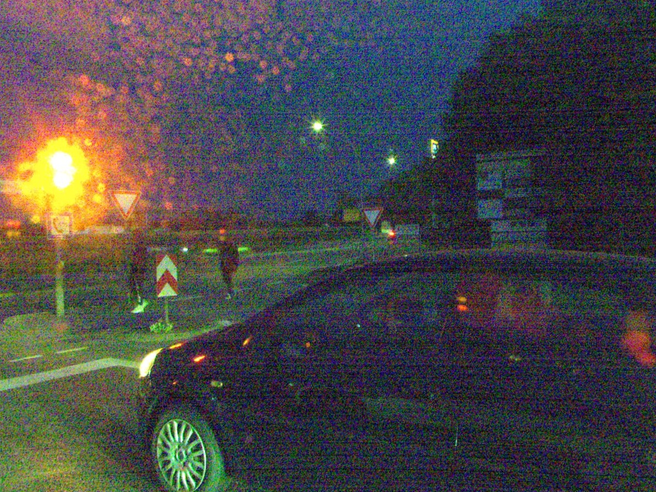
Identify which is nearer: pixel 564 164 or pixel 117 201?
pixel 117 201

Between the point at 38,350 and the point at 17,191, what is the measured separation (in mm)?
12812

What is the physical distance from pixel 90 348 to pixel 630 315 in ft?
25.9

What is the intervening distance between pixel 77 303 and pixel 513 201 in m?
20.2

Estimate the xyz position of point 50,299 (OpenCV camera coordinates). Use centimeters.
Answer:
(-849, 157, 1632)

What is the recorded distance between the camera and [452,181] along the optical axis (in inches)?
1063

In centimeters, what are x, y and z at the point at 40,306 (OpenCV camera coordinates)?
(-777, 157, 1442)

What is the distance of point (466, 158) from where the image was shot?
27093 millimetres

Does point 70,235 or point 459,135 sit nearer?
point 70,235

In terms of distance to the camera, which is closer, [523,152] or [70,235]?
[70,235]

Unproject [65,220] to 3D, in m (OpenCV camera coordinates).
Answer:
(-5.90, -0.54, 12.03)

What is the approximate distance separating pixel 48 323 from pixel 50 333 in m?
1.26

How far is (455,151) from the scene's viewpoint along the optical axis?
26.5 meters

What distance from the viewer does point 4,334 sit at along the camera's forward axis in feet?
32.1

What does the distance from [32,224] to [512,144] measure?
67.5 feet

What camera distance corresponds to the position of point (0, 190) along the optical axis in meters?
18.1

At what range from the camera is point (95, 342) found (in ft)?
29.0

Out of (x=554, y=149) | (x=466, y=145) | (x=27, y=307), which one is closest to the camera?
(x=27, y=307)

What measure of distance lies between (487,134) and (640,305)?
2590 centimetres

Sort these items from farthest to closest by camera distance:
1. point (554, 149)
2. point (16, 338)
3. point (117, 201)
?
point (554, 149), point (117, 201), point (16, 338)

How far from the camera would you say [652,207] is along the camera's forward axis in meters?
17.9

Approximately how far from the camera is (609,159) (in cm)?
1950

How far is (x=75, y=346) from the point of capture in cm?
845
